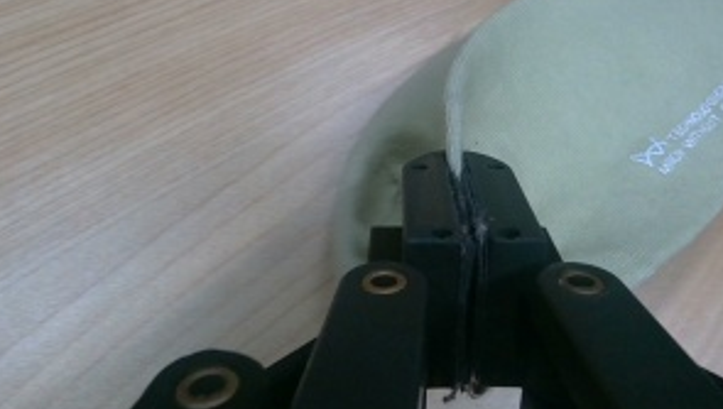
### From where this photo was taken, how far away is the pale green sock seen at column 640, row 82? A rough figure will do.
around 15cm

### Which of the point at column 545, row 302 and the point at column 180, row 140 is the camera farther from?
the point at column 180, row 140

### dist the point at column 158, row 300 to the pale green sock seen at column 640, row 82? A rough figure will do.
around 15cm

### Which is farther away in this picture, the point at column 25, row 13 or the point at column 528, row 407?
the point at column 25, row 13

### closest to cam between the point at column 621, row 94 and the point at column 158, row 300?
the point at column 158, row 300

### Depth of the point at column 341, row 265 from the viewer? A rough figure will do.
around 14cm

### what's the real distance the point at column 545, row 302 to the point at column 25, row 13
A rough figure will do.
around 16cm

